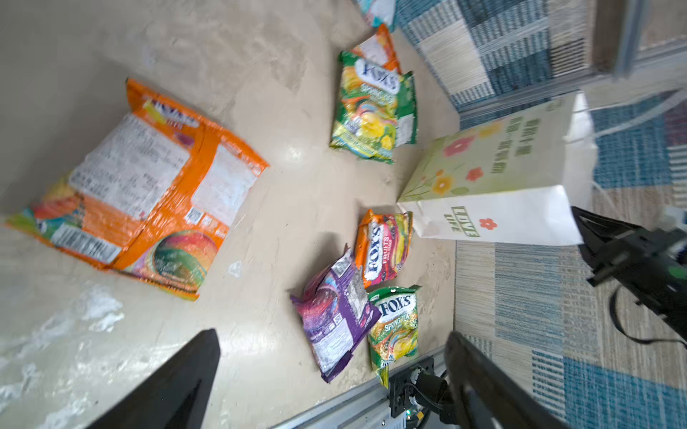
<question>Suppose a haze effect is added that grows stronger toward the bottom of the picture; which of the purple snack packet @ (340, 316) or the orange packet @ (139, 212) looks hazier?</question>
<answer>the purple snack packet</answer>
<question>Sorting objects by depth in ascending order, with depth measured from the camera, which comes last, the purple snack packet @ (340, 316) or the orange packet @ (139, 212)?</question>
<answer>the purple snack packet</answer>
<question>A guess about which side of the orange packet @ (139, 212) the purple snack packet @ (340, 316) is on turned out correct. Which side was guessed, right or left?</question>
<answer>right</answer>
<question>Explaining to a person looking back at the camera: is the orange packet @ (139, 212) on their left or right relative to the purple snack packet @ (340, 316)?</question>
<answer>right</answer>
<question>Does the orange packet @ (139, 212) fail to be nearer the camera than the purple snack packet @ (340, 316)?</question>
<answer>no</answer>
